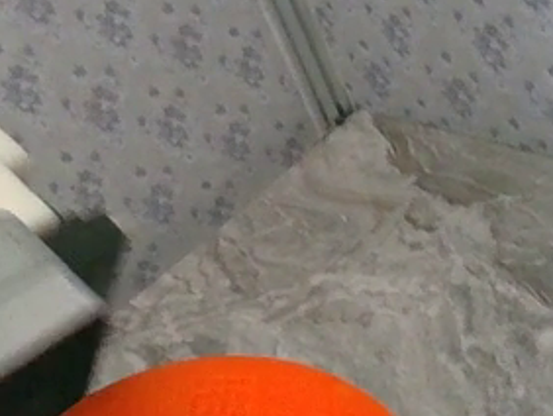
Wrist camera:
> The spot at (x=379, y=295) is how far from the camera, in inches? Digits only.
25.4
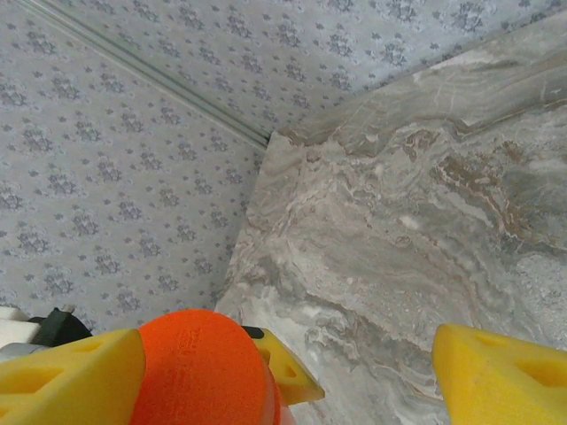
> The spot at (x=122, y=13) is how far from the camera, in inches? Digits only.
24.6
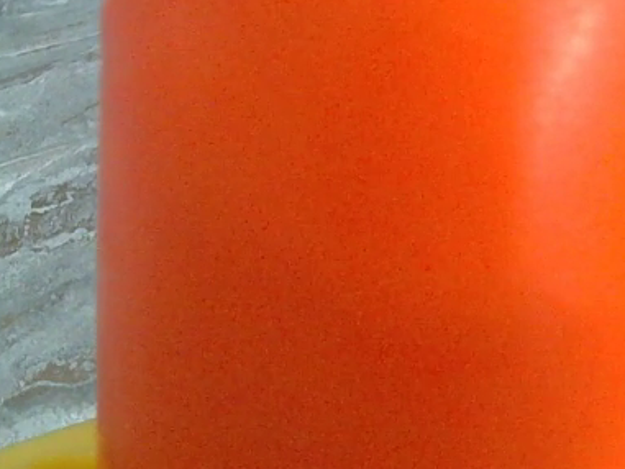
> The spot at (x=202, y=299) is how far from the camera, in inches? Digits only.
2.0
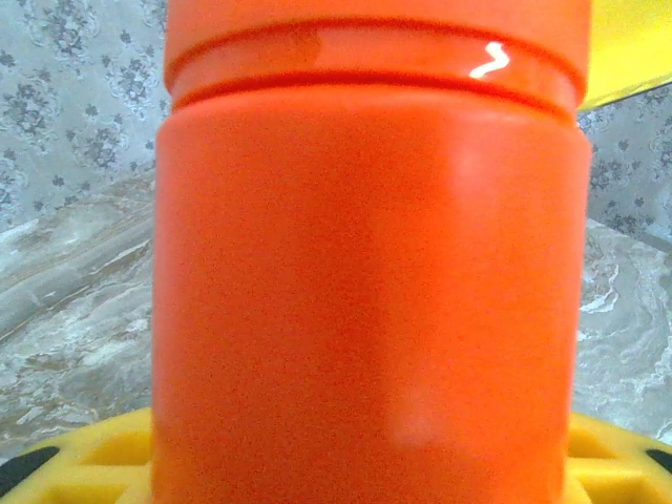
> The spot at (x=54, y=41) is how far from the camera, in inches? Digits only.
15.4
